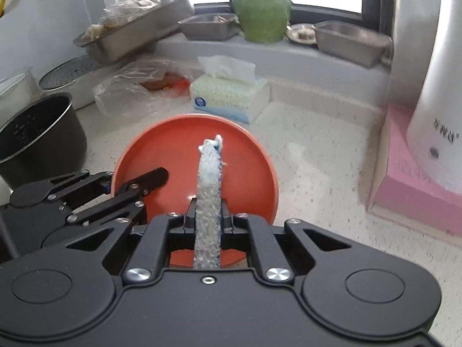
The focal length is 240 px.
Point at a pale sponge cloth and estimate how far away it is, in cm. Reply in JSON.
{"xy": [209, 177], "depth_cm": 12.3}
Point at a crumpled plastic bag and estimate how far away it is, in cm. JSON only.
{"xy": [141, 85], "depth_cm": 53.0}
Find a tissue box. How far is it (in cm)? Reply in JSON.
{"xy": [230, 97], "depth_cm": 40.8}
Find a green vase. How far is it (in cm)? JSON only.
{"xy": [262, 2], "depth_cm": 37.0}
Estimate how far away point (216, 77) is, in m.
0.455
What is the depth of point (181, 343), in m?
0.035
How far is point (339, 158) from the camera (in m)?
0.325
